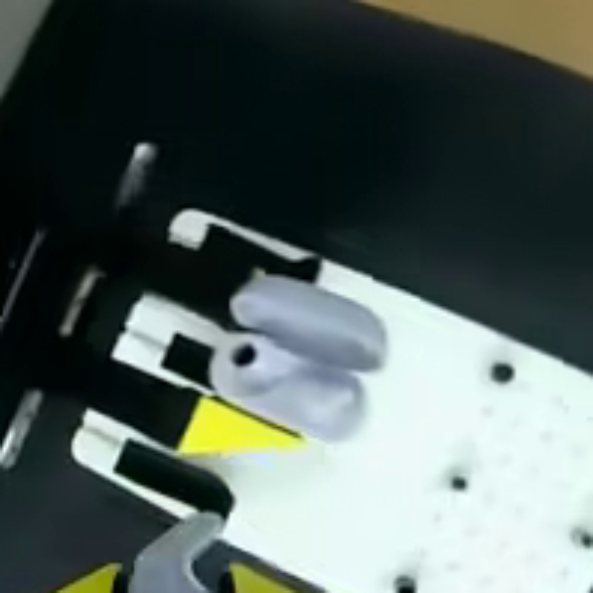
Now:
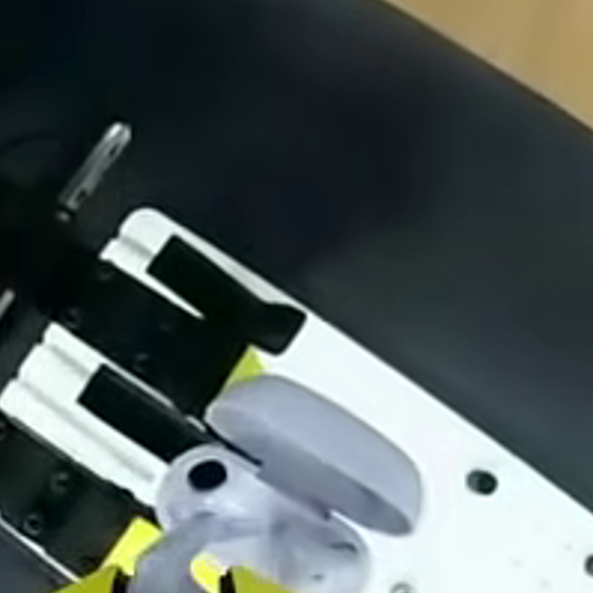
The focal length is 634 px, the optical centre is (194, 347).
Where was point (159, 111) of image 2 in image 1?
[182, 129]
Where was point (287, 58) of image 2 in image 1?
[274, 65]
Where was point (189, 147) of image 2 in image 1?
[212, 153]
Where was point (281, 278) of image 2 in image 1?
[305, 241]
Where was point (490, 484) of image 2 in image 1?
[508, 372]
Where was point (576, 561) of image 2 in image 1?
out of view
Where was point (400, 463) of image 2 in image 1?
[367, 312]
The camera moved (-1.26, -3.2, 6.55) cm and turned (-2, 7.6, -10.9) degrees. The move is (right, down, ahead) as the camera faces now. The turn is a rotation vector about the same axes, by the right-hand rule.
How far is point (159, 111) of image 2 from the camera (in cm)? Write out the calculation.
Match in image 1: (182, 129)
Lens distortion: too large to triangulate
Depth ≈ 30.5 cm
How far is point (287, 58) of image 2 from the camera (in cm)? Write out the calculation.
Match in image 1: (274, 65)
Lens distortion: too large to triangulate
Depth ≈ 30.4 cm
